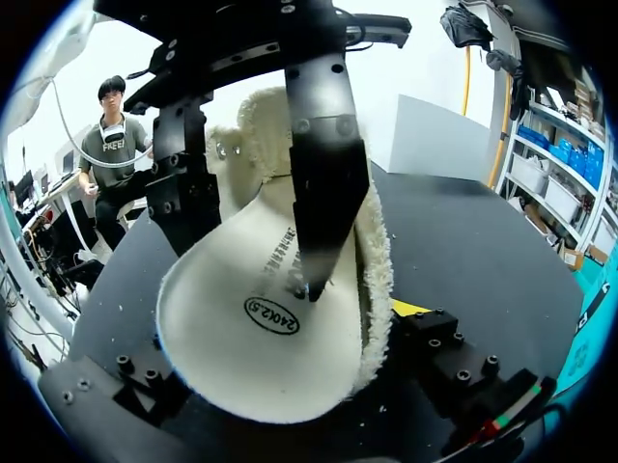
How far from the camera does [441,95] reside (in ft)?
3.697

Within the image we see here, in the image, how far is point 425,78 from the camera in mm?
1052

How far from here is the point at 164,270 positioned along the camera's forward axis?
135 millimetres

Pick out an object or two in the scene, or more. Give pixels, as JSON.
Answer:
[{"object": "curled insole", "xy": [262, 366]}]

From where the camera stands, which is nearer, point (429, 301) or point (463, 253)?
point (429, 301)

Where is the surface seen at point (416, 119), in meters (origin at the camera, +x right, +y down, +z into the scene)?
(0.178, -0.185, 0.269)

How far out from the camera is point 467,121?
0.272 metres

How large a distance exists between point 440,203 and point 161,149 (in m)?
0.313

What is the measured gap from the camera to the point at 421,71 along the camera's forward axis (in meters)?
1.018

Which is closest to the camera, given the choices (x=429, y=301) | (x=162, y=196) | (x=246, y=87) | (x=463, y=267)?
(x=162, y=196)

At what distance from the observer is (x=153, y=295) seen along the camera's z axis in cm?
11.4

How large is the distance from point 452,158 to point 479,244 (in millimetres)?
240

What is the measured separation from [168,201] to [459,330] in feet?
0.605

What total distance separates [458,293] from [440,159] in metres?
0.305

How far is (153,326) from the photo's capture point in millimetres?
94

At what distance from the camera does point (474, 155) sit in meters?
0.324

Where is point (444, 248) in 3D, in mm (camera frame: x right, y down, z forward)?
(133, 19, 169)

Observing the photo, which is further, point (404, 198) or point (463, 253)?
point (404, 198)
